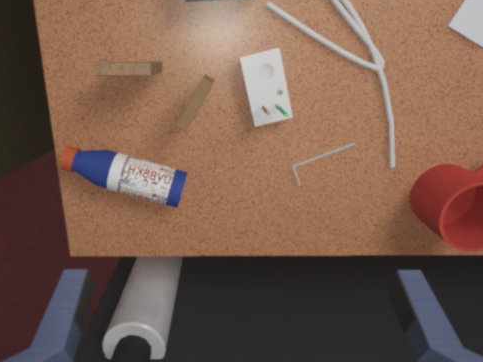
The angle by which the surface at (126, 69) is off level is 0 degrees.
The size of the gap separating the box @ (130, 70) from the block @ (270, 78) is 9 centimetres.
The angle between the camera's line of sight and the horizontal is 71 degrees.
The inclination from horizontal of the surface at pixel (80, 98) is 0 degrees.
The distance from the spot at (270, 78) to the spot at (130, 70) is 15 centimetres.
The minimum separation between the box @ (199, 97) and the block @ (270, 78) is 3 centimetres.
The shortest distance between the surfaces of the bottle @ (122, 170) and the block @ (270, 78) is 10 centimetres.
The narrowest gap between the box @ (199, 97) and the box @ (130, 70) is 4 centimetres.
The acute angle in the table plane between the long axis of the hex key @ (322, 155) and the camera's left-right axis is 21 degrees.
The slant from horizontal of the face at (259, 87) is 0 degrees.
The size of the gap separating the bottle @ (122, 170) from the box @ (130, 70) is 9 centimetres.
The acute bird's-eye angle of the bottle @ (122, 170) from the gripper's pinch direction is 16 degrees.
